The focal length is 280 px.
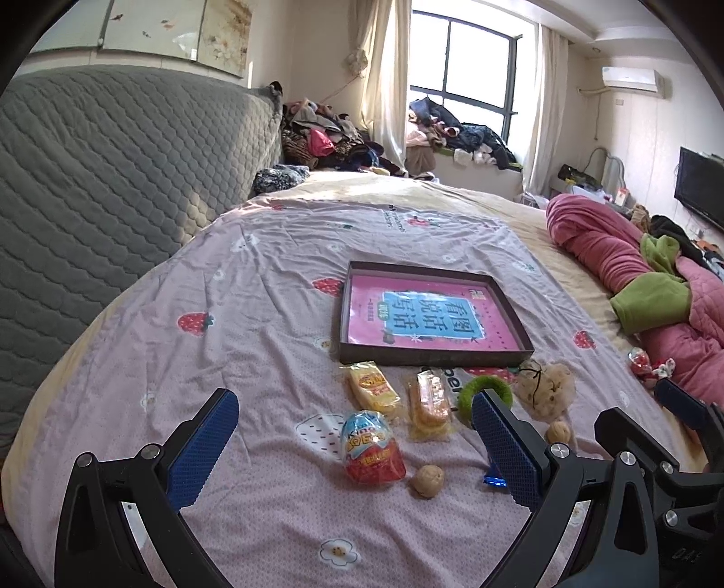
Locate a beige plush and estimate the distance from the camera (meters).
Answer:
(548, 388), 0.294 meters

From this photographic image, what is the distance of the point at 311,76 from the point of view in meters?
1.93

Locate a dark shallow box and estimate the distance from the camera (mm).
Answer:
(434, 355), 370 mm

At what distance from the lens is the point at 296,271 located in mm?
541

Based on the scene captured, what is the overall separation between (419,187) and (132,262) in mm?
1374

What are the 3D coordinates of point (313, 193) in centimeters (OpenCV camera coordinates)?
(-18.6, -49.8, 111.3)

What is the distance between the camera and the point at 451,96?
8.317ft

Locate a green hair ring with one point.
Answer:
(485, 390)

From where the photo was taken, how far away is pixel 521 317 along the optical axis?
487 mm

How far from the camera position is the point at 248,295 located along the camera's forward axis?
46.9 cm

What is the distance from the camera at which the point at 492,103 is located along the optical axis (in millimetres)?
2508

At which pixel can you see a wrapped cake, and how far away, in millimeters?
(429, 405), 293 millimeters

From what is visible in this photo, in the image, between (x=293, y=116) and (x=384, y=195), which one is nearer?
(x=384, y=195)

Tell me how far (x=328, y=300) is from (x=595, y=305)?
2.345 ft

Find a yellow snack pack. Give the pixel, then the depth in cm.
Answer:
(373, 390), 31.0 cm

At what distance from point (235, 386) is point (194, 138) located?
2.723 feet

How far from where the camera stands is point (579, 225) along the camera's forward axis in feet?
2.45

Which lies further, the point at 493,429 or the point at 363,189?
the point at 363,189

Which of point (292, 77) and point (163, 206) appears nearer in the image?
point (163, 206)

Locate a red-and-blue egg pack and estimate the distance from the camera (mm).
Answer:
(371,447), 225 mm

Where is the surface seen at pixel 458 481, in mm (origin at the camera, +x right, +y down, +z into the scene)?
(103, 175, 233)

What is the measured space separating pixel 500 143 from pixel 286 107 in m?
2.27

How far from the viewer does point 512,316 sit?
17.72 inches
